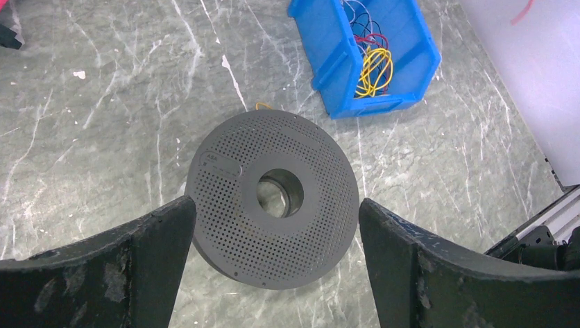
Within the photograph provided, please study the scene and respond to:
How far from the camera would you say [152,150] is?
35.7cm

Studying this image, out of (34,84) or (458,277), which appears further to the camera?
(34,84)

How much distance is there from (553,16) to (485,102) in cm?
21.3

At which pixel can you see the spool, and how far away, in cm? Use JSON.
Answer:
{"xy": [225, 206], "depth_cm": 30.2}

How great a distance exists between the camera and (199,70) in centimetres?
41.0

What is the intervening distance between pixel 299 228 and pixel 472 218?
35.9 cm

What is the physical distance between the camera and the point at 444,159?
530mm

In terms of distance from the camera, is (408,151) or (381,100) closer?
(381,100)

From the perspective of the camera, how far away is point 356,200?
0.361m

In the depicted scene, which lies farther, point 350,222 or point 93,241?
point 350,222

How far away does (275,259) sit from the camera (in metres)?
0.307

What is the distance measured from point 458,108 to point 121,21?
590mm

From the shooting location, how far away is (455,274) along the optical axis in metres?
0.063

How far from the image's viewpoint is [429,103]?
558 mm

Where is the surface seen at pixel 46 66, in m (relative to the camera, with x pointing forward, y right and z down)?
(0.341, -0.281, -0.113)

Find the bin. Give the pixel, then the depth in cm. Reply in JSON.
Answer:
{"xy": [329, 56], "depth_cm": 40.7}

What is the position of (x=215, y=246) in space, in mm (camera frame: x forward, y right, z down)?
(288, -72, 80)

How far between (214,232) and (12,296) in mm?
246

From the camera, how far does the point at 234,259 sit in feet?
0.956
